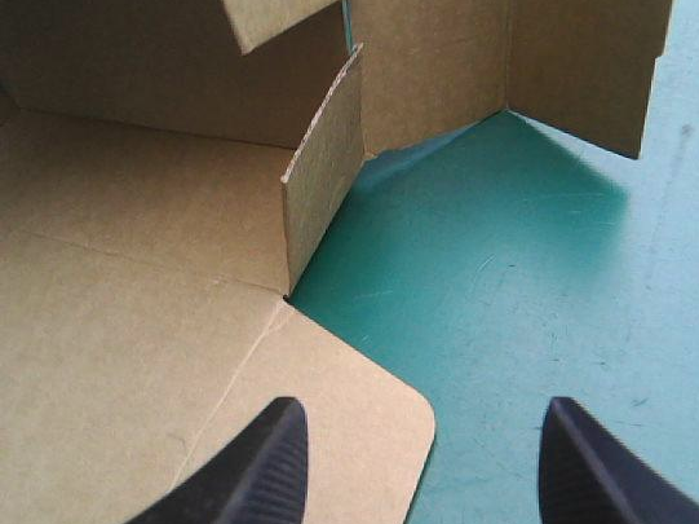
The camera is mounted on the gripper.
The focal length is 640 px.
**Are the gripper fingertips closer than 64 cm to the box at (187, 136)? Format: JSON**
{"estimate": true}

